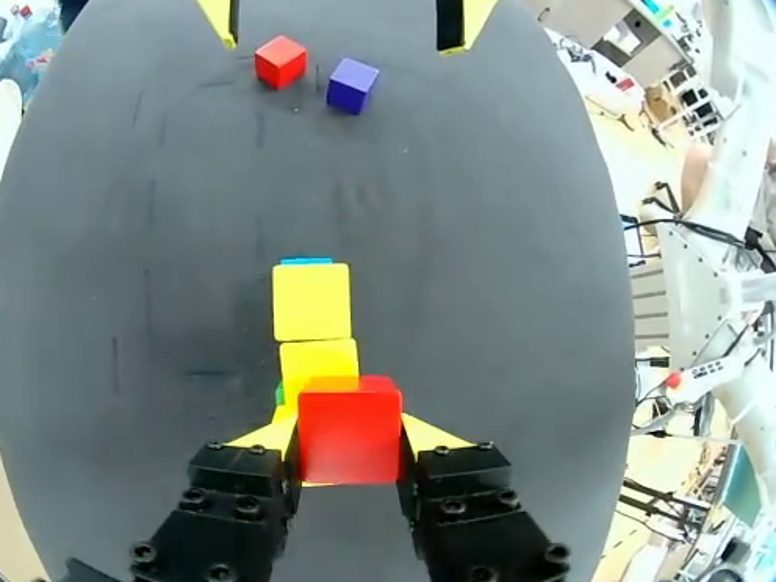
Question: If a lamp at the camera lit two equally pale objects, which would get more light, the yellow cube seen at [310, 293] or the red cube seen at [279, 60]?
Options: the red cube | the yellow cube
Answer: the yellow cube

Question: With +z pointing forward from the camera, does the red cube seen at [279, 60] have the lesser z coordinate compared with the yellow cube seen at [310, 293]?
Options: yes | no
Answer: no

